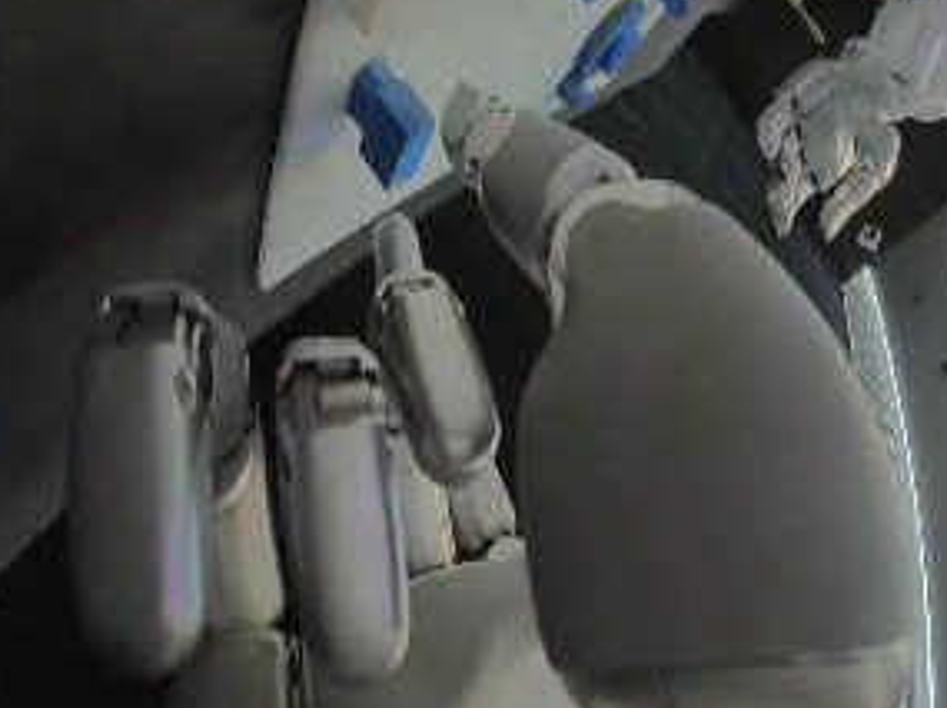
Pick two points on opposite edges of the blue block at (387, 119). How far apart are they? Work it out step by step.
Real size ~ 2.1 cm
Edge pixels: (360, 147), (414, 93)
Size in pixels = sqrt((414 - 360)**2 + (147 - 93)**2) = 76 px
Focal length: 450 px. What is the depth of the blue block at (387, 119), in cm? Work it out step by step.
Depth = focal length * real size / size in pixels = 450 * 2.1 / 76 = 12.4 cm
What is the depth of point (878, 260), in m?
2.582
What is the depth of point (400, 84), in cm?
12.3
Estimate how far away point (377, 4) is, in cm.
8.6
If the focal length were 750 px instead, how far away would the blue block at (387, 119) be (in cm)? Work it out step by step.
Depth = focal length * real size / size in pixels = 750 * 2.1 / 76 = 20.7 cm
